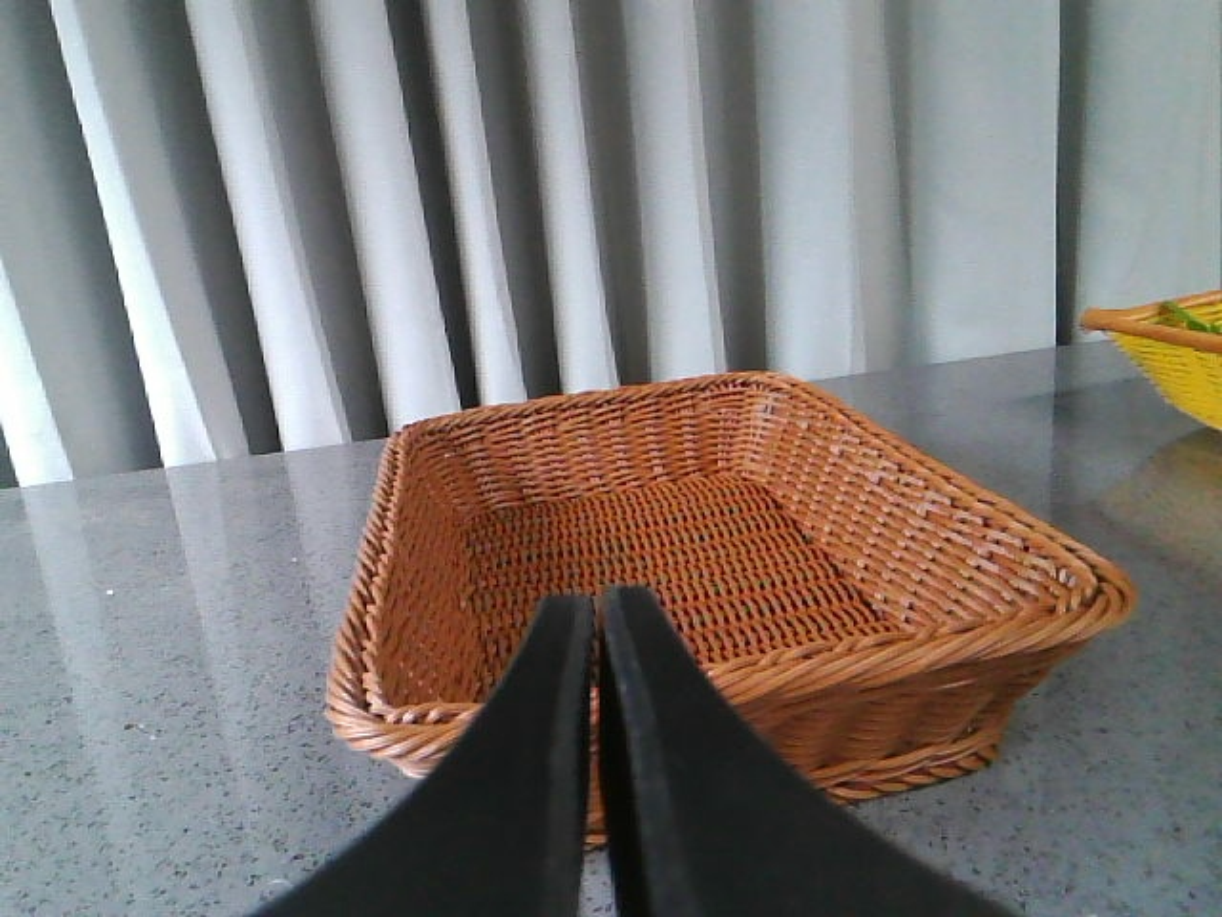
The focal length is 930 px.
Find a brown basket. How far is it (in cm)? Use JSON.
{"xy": [867, 600], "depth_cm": 39.5}
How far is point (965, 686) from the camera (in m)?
0.27
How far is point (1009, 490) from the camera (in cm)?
52.9
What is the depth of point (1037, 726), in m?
0.32
